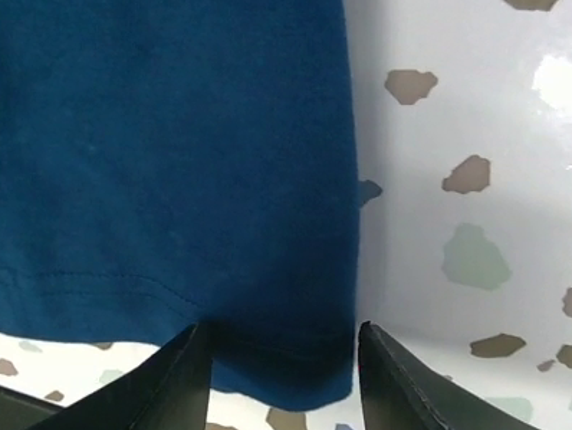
Is pixel <97, 94> less than 240 mm from the camera?
A. No
B. Yes
B.
Find the depth of pixel <505, 390>.
A. 154 mm
B. 243 mm
C. 98 mm
D. 62 mm
A.
How far is pixel <301, 285> from me, looking through this camera?
A. 14 mm
B. 137 mm
C. 64 mm
D. 30 mm
B.
Pixel <53, 219> is how far from the camera?
A. 146 mm
B. 319 mm
A.
Quick one: pixel <253, 166> or pixel <190, 322>, which is farther out from the camera?
A. pixel <190, 322>
B. pixel <253, 166>
A.
